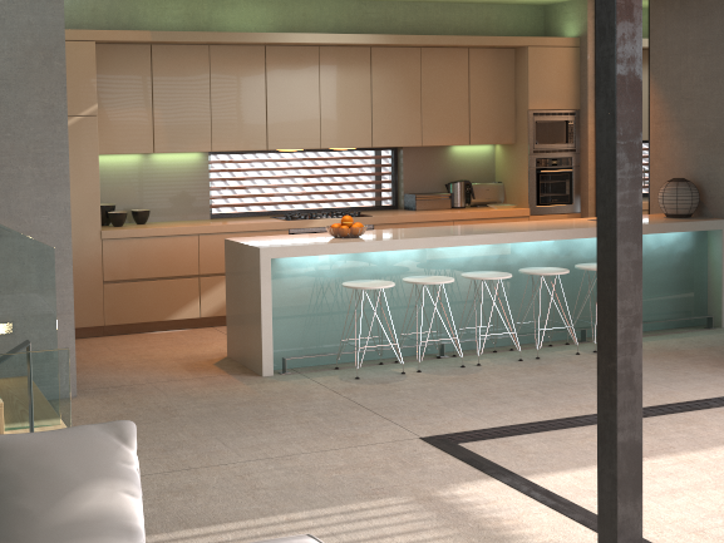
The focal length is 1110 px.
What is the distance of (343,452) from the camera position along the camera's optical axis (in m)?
5.92

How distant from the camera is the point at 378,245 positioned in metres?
7.99

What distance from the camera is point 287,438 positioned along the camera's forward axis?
20.3 ft

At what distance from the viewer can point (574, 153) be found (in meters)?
11.1

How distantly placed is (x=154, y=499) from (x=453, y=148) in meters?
6.72

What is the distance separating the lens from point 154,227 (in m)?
9.39

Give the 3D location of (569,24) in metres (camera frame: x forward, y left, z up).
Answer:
(11.10, -2.07, 2.48)

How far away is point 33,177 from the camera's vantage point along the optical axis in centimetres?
692

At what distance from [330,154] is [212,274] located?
1920 mm

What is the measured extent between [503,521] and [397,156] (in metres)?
6.58

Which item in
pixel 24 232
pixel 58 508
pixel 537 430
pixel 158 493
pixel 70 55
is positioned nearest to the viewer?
pixel 58 508

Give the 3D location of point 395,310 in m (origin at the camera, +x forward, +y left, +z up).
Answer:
(8.30, -0.25, -0.28)

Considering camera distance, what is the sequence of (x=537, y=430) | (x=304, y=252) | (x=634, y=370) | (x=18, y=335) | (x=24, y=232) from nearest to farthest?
(x=634, y=370), (x=18, y=335), (x=537, y=430), (x=24, y=232), (x=304, y=252)

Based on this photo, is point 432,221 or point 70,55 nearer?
point 70,55

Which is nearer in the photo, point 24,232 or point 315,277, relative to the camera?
point 24,232

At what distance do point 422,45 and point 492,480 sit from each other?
5.88 metres

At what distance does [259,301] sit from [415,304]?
3.70ft

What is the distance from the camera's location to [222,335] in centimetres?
931

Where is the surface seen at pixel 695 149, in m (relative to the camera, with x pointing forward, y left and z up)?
(9.62, -2.85, 1.05)

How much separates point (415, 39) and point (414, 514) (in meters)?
6.15

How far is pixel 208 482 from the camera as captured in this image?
5433mm

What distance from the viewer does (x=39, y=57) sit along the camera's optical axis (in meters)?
6.85

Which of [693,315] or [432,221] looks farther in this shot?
[432,221]
